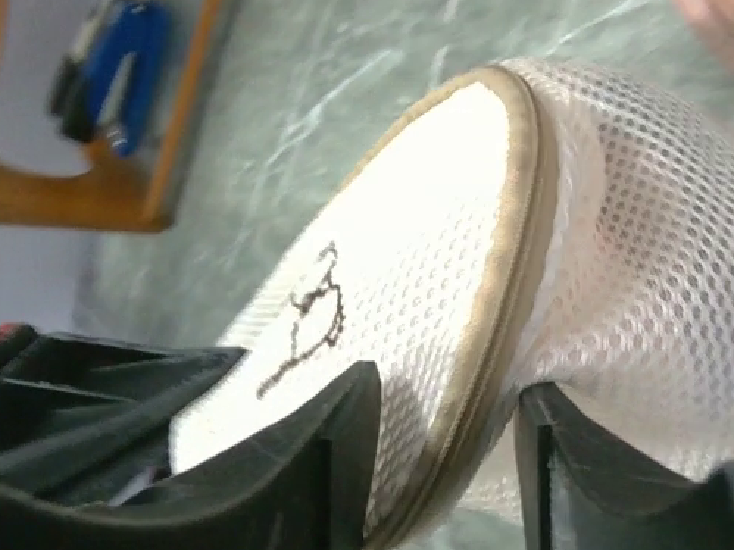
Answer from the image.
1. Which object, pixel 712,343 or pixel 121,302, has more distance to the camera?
Pixel 121,302
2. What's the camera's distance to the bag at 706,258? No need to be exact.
14 cm
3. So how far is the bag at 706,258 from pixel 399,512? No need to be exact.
9 cm
